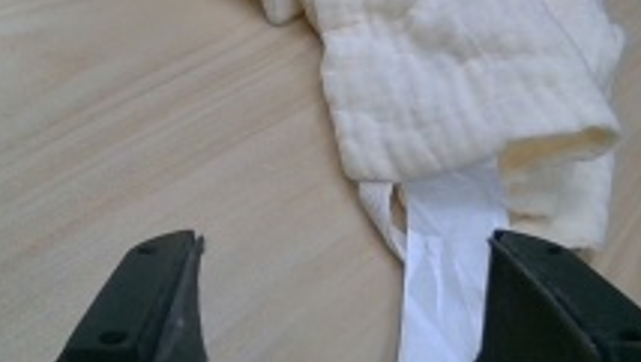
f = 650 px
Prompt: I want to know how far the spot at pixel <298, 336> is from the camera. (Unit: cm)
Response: approx. 16.6 centimetres

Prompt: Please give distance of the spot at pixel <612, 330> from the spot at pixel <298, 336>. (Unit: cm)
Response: approx. 10.2 centimetres

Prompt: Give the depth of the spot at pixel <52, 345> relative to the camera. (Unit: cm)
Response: approx. 14.4 centimetres

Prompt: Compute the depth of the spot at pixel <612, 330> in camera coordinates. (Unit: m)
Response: approx. 0.075 metres

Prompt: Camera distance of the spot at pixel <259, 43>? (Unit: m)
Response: approx. 0.233 metres

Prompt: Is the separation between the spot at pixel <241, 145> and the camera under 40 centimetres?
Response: yes

